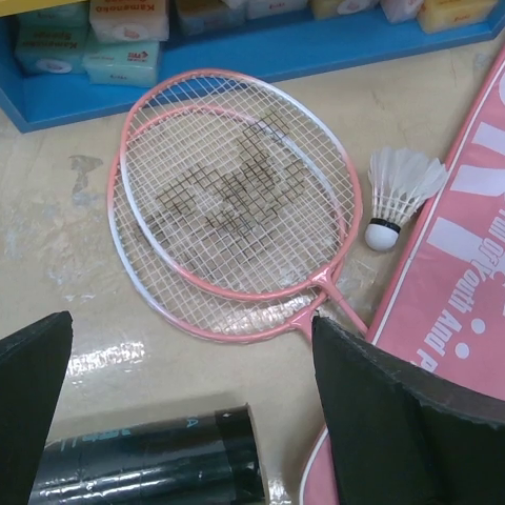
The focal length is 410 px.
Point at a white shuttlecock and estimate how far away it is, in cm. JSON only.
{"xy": [403, 176], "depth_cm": 33.7}
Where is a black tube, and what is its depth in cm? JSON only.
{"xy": [193, 460], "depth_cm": 26.6}
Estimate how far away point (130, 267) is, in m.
0.359
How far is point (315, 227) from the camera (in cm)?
36.8
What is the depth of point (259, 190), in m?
0.376
